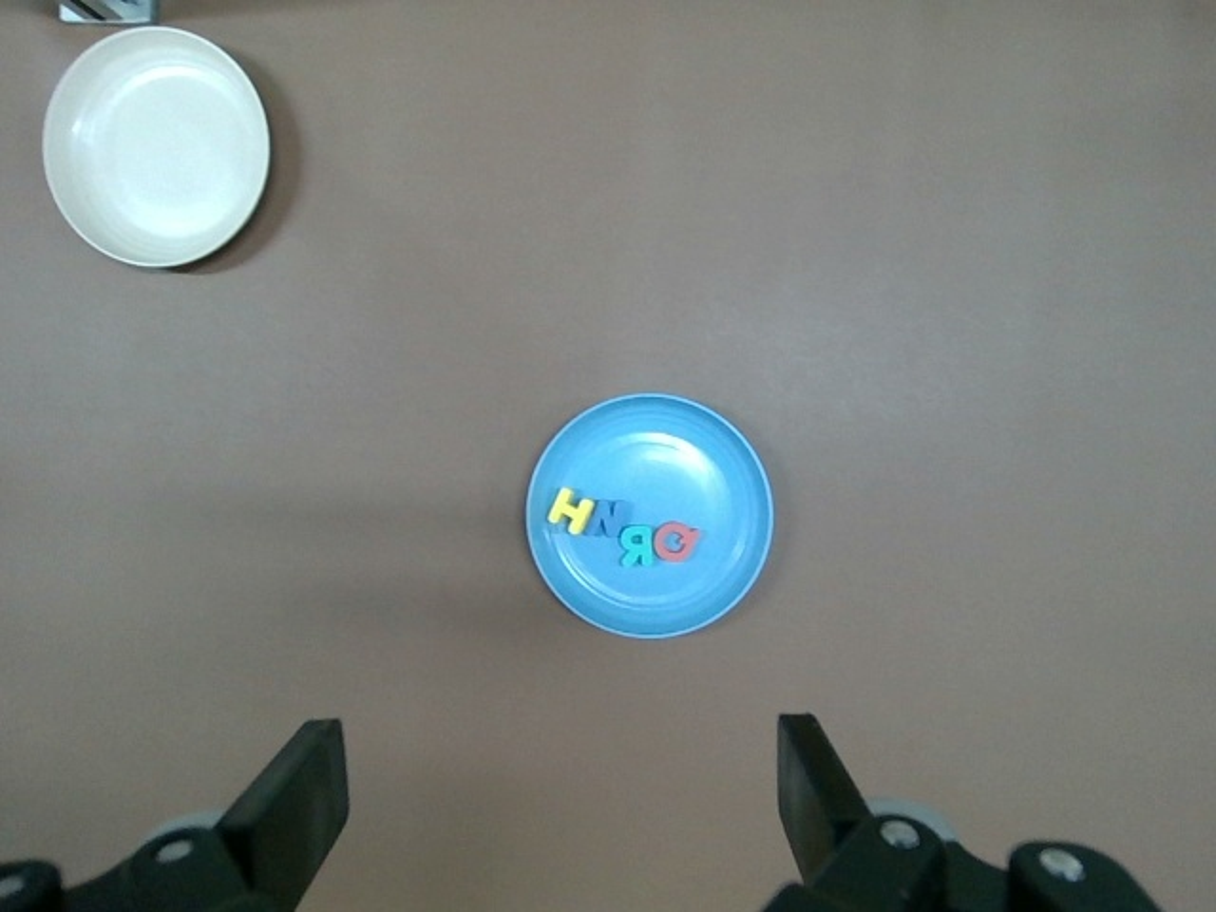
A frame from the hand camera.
| the blue plate at [648, 493] breadth | 19.8 cm. |
